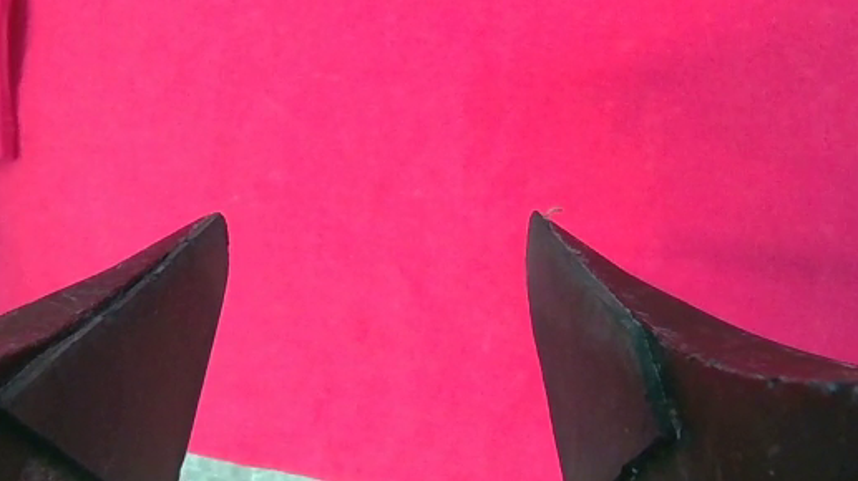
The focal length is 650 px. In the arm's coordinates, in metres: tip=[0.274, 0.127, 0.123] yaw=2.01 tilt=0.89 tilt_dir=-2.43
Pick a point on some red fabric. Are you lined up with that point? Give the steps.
Red fabric: at (654, 47)
Where the gripper would land if lowered vertically: (474, 191)
Gap right in the image ≈ 0.065 m
Gap up in the image ≈ 0.054 m
Image right, in the arm's axes = (cos(yaw), sin(yaw)) = (cos(2.01), sin(2.01)) = (-0.425, 0.905)
Image up, in the arm's axes = (-sin(yaw), cos(yaw)) = (-0.905, -0.425)
Move = gap right × image right + gap up × image up = 0.065 × (-0.425, 0.905) + 0.054 × (-0.905, -0.425) = (-0.076, 0.036) m
Target = tip + move = (0.274, 0.127) + (-0.076, 0.036) = (0.198, 0.163) m
Length of the move = √((-0.076)² + 0.036²) = 0.084 m
Lined up (within 0.02 m)? 0.084 ≥ 0.02, so no
